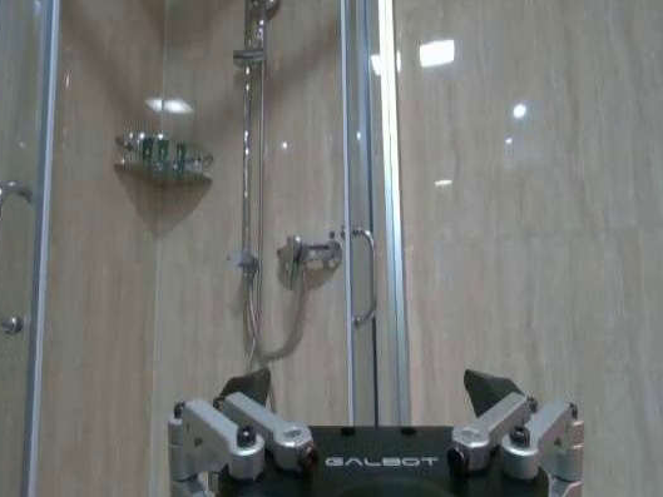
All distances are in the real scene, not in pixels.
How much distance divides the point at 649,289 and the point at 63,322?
159.6cm

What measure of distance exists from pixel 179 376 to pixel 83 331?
331 mm

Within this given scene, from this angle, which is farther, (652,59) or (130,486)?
(130,486)

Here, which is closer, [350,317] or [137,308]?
[350,317]

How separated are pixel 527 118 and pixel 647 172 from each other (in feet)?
1.135

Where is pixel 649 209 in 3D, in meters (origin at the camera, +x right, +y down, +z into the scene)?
(0.896, -0.082, 1.101)

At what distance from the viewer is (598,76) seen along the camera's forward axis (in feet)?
3.847

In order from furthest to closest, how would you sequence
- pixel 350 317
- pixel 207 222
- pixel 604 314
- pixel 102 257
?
pixel 207 222, pixel 102 257, pixel 604 314, pixel 350 317

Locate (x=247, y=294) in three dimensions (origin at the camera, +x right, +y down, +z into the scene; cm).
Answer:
(-27.8, 11.3, 136.6)

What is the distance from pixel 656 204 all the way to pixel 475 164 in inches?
19.58

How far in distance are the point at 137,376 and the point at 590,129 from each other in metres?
1.531

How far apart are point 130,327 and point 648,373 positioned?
5.024 ft

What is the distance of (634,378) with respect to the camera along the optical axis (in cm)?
106.5

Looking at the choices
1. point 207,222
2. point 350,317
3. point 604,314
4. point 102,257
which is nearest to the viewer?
point 350,317

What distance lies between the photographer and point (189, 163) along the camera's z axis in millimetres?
1426

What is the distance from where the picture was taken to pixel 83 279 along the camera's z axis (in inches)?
46.27

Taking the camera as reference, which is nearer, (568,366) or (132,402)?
(568,366)

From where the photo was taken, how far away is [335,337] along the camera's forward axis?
1.285 metres

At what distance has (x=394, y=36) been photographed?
132.7 cm

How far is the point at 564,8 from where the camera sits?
1217 mm

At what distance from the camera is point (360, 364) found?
848 mm

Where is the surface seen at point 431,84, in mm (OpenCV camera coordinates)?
(323, -398, 1292)

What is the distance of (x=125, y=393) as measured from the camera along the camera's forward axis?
131.1 cm
